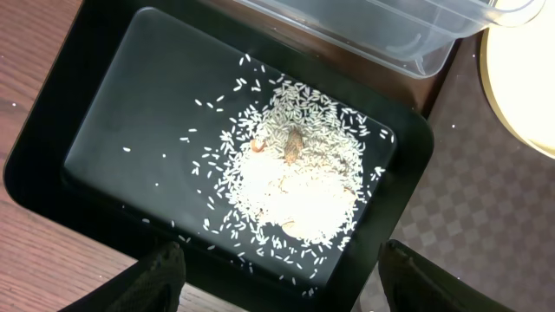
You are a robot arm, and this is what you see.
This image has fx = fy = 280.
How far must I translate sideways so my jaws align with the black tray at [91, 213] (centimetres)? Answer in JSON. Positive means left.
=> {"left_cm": 15.3}
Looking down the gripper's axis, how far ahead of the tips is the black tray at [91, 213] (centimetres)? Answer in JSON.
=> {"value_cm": 11.4}
